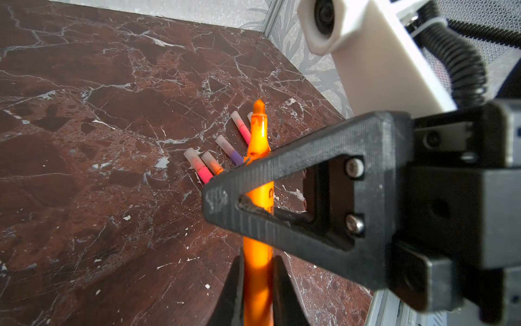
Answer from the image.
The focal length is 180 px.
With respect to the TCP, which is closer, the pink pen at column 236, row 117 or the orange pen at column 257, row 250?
the orange pen
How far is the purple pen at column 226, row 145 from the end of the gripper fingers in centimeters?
23.4 centimetres
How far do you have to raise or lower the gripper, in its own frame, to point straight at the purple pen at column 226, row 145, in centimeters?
2.7 centimetres down
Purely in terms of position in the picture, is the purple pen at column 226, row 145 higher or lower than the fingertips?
higher
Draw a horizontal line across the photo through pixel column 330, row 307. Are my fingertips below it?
no
